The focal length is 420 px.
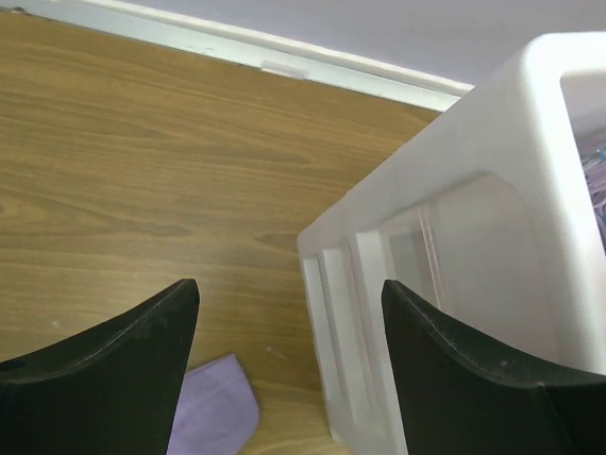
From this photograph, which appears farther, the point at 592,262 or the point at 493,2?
the point at 493,2

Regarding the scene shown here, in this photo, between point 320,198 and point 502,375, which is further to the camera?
point 320,198

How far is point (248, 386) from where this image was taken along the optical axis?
0.308 m

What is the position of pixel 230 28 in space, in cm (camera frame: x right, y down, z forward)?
(-6.5, -17.7, 37.3)

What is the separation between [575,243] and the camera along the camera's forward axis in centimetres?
9.3

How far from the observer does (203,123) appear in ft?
1.138

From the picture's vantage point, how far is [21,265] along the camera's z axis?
303 millimetres

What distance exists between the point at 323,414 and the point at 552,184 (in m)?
0.279

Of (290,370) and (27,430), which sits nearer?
(27,430)

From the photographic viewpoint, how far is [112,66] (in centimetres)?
34.2

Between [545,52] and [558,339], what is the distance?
0.229 ft

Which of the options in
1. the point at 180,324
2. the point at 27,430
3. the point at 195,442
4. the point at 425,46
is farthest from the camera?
the point at 425,46

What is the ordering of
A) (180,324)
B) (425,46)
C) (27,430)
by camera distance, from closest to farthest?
(27,430) < (180,324) < (425,46)

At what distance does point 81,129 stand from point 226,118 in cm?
11.4

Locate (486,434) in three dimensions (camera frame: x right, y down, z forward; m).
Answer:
(0.029, 0.033, 0.065)

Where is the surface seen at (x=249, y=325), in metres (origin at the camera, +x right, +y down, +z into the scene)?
(-0.042, 0.077, 0.325)

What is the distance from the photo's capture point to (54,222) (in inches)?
12.29

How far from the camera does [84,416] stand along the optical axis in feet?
0.248

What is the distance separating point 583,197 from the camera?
95 millimetres

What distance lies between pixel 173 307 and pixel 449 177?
9.3 cm

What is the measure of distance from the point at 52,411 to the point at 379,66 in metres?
0.387

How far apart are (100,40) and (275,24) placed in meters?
0.146

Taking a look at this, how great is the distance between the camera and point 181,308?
132 millimetres
